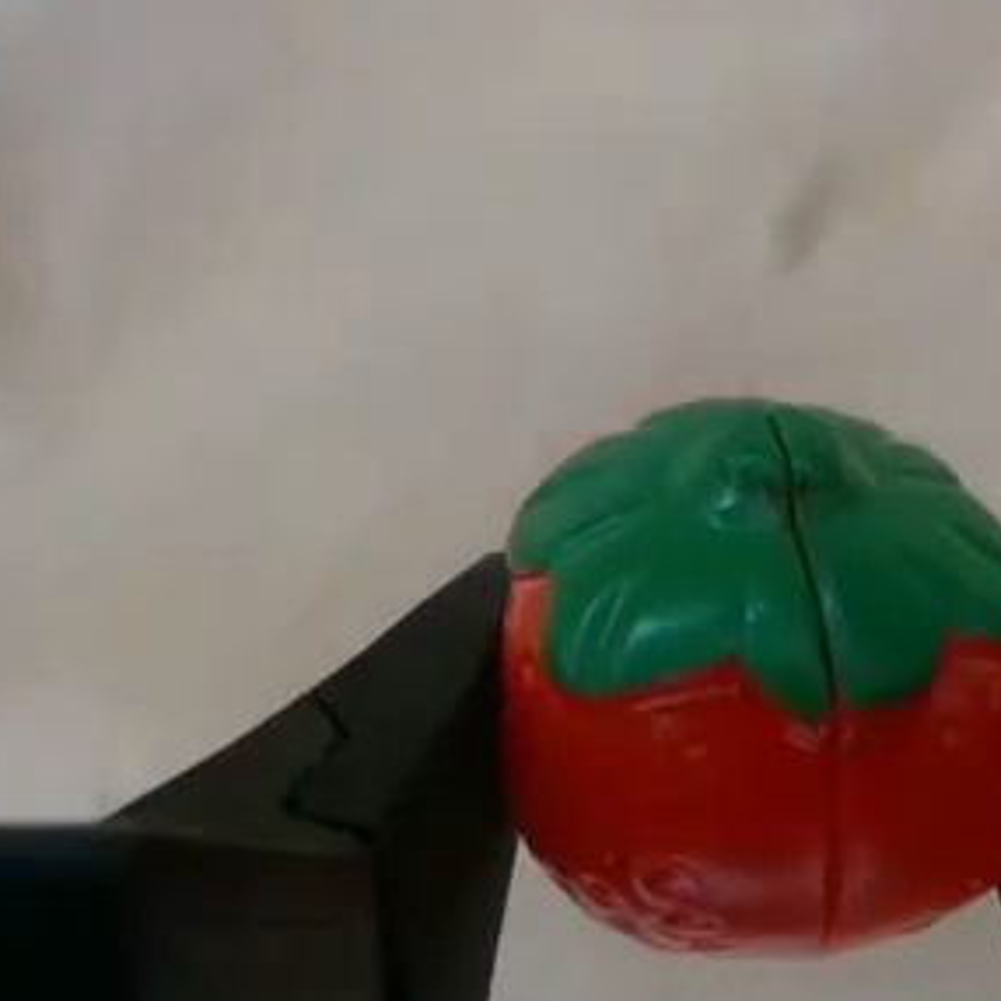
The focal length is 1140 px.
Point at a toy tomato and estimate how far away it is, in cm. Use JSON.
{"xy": [778, 666], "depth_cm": 7.0}
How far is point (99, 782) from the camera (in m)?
0.116
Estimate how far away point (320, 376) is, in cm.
12.1
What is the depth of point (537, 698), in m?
0.077
